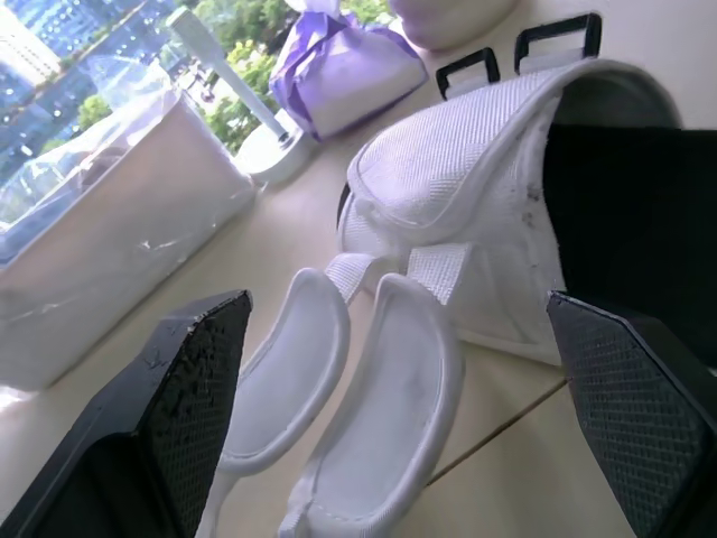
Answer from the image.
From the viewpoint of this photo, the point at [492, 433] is 0.147 meters away.
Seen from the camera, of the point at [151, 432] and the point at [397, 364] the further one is the point at [397, 364].
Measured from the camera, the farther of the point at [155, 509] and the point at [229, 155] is the point at [229, 155].
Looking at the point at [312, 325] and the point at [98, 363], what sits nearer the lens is the point at [312, 325].
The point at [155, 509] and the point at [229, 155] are 0.360 meters apart.
